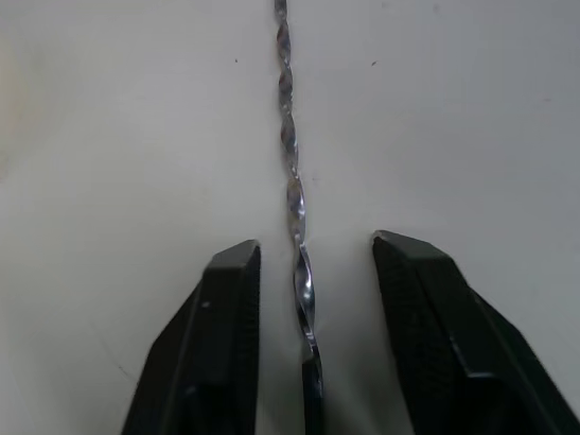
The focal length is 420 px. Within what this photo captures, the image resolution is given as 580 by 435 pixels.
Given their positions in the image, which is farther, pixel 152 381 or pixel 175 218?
pixel 175 218

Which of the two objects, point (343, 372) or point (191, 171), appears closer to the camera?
point (343, 372)

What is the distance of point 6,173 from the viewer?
0.13m

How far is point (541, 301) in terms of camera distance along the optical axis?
0.09 m

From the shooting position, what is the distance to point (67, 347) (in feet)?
0.33

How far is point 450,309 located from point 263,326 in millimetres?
45

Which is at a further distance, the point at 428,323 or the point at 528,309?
the point at 528,309

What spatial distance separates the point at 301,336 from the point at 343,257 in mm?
22

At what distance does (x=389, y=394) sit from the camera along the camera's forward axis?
8.8 centimetres

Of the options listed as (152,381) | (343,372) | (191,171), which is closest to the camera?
(152,381)

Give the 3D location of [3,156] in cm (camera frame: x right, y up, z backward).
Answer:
(-9.4, 2.0, -13.4)

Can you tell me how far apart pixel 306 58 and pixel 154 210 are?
0.222ft

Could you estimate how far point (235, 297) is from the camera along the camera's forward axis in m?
0.07

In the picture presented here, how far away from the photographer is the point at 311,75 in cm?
13.0

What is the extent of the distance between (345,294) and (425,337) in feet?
0.11

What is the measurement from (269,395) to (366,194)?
0.05 m

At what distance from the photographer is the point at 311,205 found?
0.11 meters

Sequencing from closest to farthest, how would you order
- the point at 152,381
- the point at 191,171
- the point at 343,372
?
the point at 152,381 < the point at 343,372 < the point at 191,171

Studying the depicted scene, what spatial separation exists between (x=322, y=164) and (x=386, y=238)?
0.03 meters

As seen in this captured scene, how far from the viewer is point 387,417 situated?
8.6cm

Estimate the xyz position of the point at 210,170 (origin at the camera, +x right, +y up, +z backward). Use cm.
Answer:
(-2.3, 1.3, -11.9)

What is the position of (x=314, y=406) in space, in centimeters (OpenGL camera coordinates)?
(0.5, -4.0, -8.8)

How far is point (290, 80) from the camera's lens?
0.13 meters
